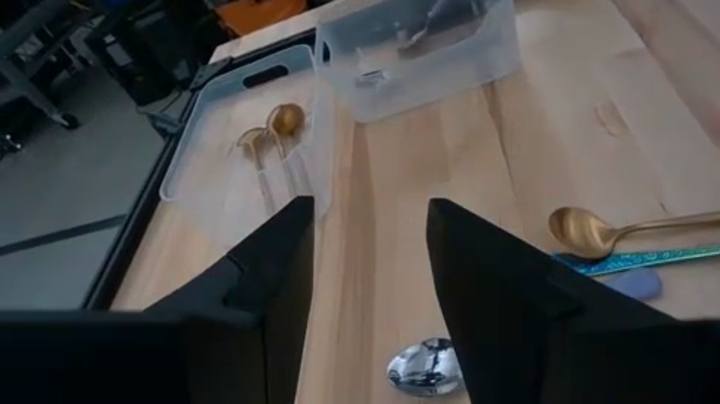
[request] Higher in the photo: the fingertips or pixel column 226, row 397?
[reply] The fingertips
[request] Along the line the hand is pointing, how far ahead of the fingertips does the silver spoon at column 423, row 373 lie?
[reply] 11.8 cm
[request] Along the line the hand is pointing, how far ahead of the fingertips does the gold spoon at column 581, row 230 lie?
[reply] 17.2 cm
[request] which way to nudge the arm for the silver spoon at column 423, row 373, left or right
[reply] Right
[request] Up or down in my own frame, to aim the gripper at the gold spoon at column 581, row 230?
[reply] Down
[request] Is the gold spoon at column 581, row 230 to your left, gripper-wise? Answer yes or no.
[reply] No
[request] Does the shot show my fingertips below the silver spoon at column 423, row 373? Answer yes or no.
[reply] No
